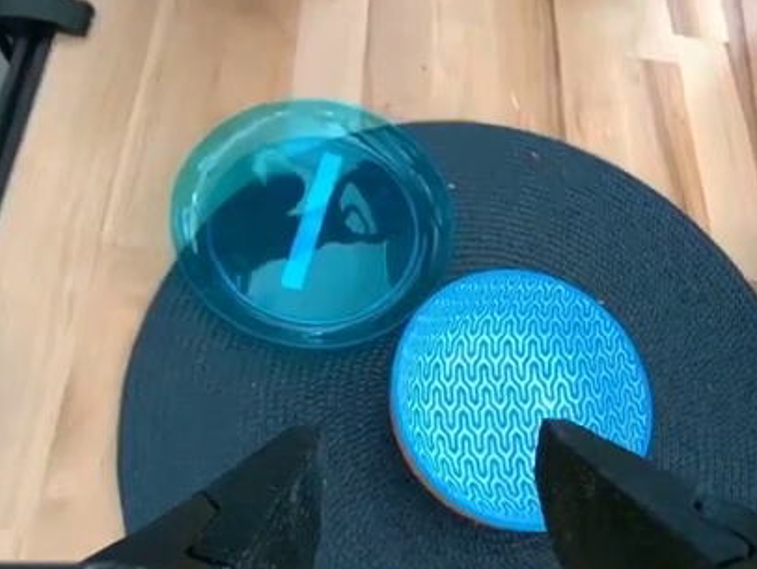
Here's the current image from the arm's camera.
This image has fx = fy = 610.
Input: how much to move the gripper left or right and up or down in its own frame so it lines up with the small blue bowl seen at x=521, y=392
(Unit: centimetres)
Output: 5.2 cm right, then 6.4 cm down
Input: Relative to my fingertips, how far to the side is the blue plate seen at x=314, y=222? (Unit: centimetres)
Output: 4.9 cm left
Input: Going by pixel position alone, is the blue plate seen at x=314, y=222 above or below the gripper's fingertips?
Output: Above
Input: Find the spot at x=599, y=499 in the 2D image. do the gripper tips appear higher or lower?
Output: Higher
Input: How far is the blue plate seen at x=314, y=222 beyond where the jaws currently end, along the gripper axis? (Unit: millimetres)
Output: Approximately 253 mm
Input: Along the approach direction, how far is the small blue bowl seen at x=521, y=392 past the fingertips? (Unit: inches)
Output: Approximately 5.8 in
